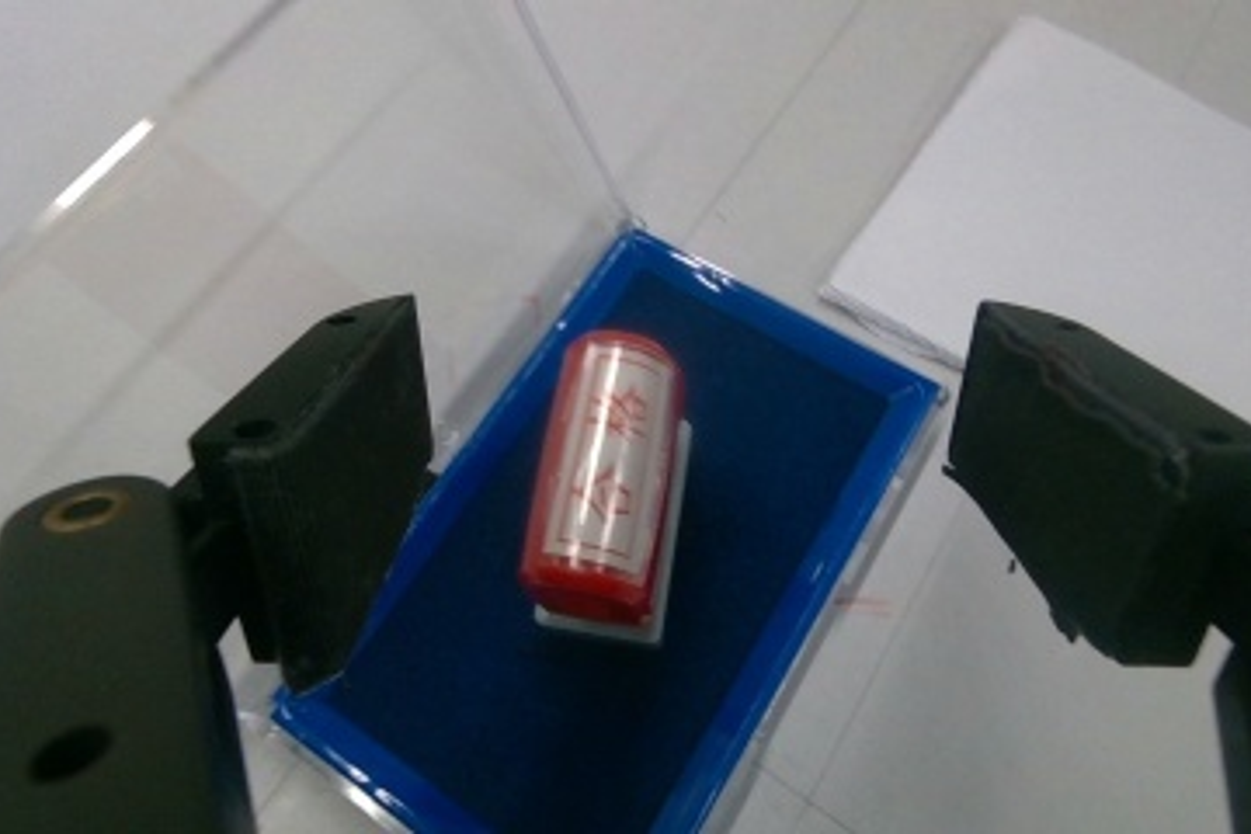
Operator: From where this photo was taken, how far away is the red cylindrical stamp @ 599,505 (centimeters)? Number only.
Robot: 10.4
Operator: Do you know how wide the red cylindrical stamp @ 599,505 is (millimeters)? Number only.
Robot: 19
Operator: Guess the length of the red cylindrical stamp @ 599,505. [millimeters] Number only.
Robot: 42
